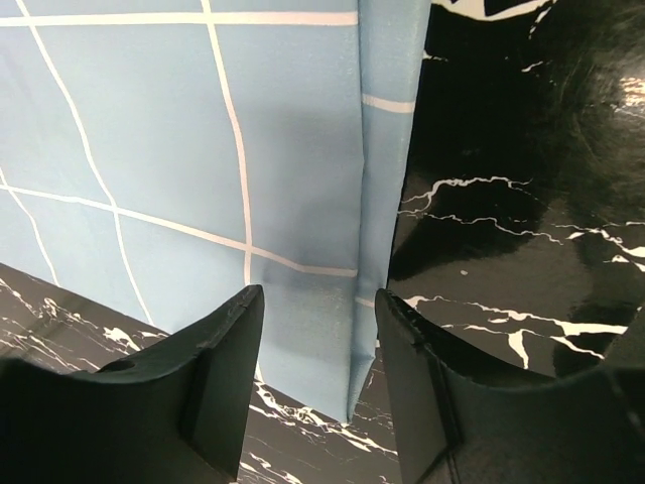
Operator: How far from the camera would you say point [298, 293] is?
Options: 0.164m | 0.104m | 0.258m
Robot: 0.164m
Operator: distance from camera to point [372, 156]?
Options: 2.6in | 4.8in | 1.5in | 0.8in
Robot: 4.8in
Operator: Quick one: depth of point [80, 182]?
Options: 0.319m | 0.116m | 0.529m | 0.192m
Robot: 0.192m
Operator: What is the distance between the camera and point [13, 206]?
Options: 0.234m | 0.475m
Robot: 0.234m
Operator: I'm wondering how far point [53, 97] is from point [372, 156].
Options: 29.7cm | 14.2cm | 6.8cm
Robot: 14.2cm
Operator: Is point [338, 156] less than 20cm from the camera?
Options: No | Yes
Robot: Yes
